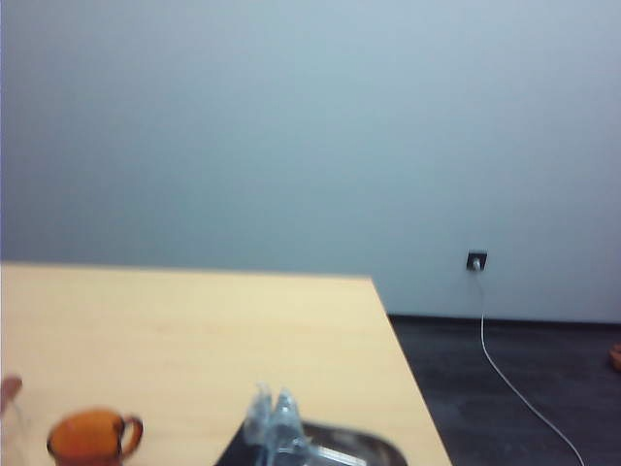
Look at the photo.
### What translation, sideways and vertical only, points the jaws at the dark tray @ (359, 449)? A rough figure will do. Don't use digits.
Right four centimetres, down thirty centimetres

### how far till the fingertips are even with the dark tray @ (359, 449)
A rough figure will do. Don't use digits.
Eighteen centimetres

